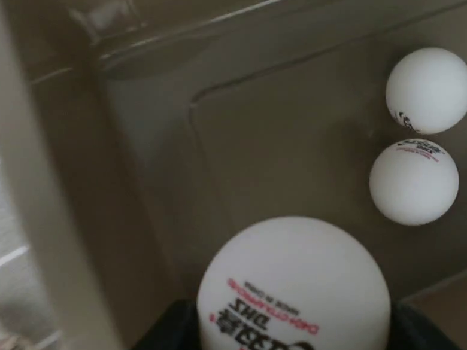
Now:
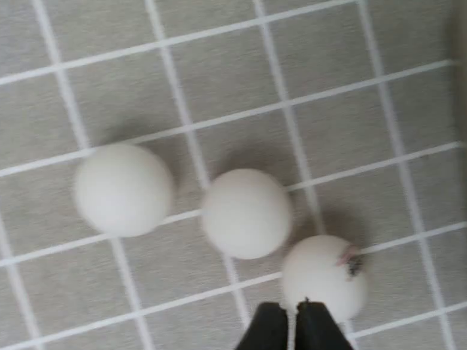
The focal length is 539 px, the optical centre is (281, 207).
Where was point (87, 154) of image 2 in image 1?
out of view
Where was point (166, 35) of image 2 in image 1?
out of view
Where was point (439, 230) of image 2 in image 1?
hidden
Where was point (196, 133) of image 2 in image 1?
out of view
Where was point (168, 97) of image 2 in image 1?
out of view
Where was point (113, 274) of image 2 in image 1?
out of view
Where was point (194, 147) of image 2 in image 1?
out of view
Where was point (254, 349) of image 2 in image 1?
on the gripper
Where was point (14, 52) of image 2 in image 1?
out of view
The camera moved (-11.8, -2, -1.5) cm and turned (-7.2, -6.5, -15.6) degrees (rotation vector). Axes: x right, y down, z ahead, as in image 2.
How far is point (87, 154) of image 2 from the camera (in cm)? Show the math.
Match in image 1: out of view, so can't triangulate
Depth ≈ 24.7 cm
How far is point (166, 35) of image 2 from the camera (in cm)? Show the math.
Match in image 1: out of view, so can't triangulate
Depth ≈ 24.7 cm
